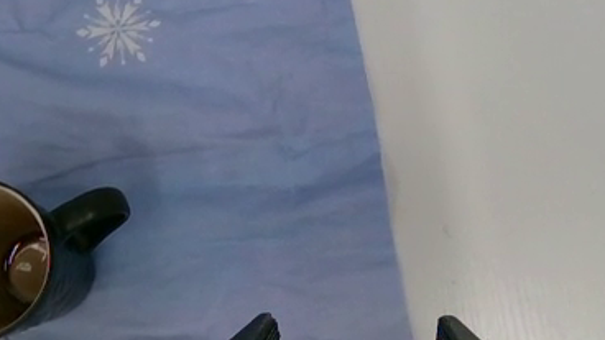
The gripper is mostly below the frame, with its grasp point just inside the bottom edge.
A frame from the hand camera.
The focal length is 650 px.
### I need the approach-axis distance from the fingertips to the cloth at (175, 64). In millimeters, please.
218 millimeters or so.

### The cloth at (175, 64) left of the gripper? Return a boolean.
True

